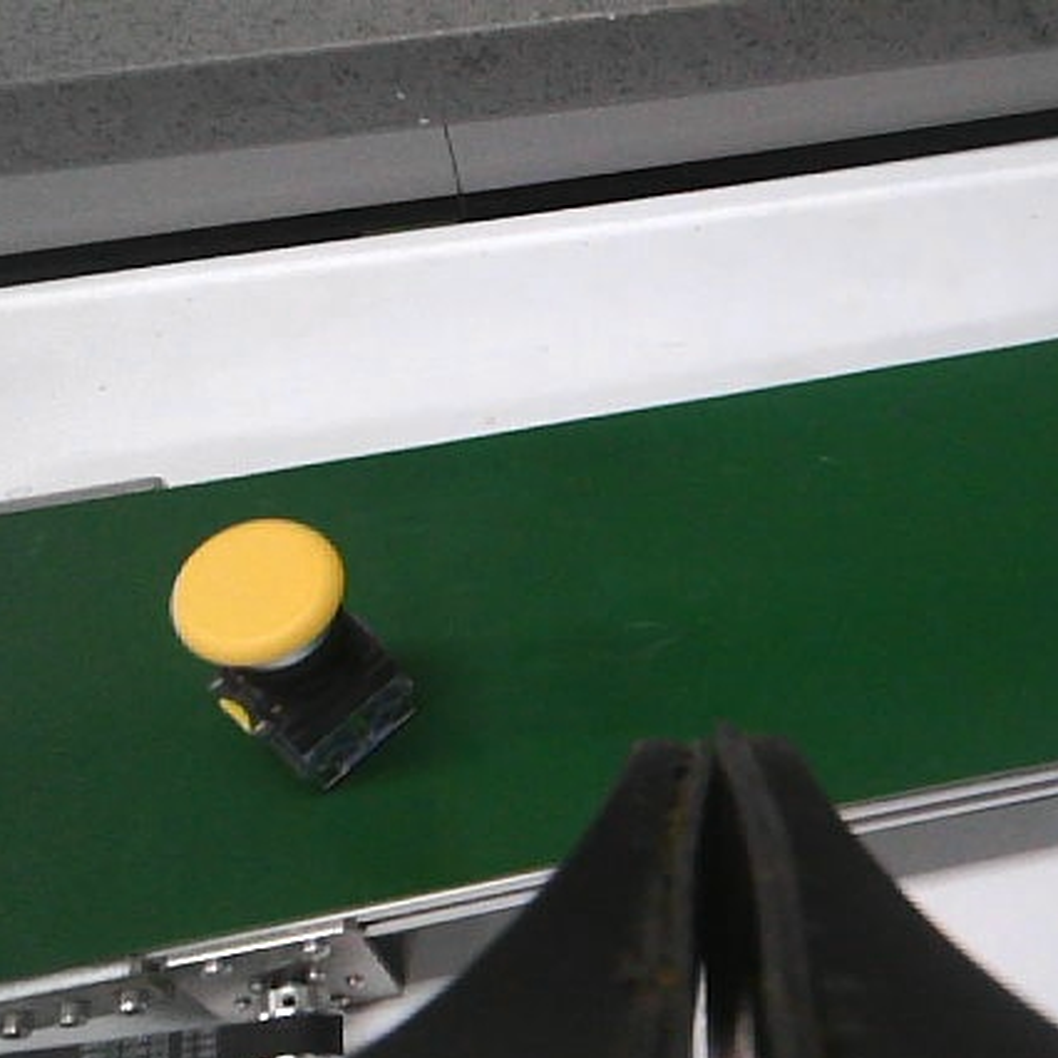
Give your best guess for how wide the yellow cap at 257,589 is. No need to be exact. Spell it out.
Thirty-nine millimetres
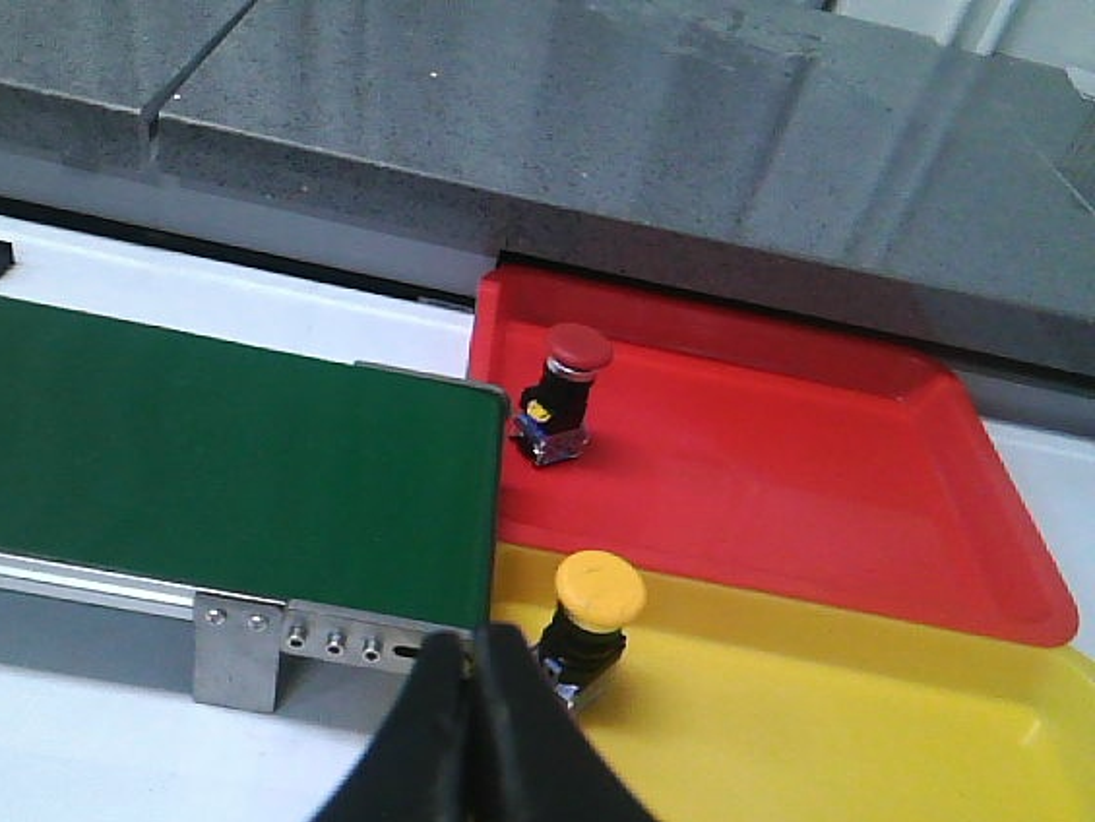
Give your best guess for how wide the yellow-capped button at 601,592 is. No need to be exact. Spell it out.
Thirty-six millimetres
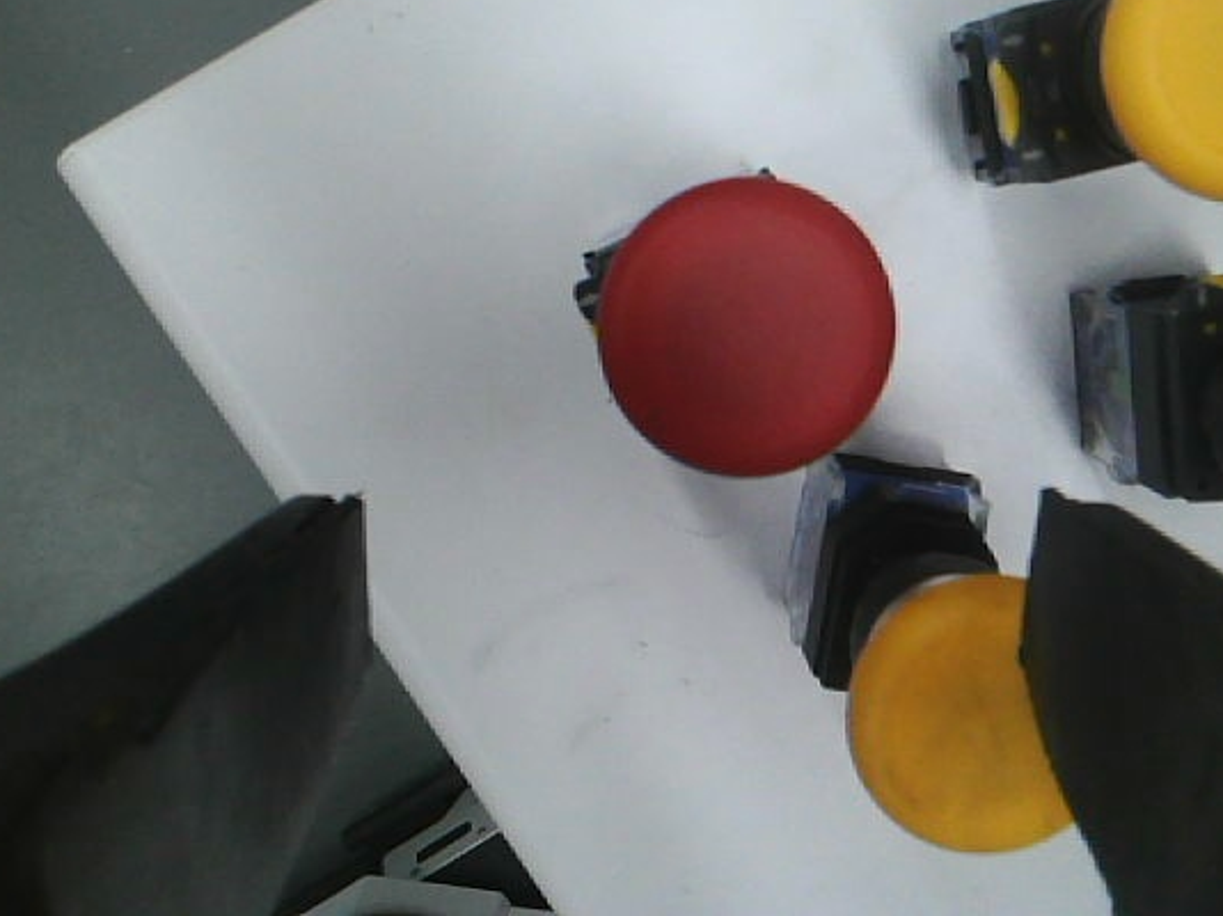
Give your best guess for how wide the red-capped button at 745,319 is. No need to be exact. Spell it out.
Thirty-eight millimetres
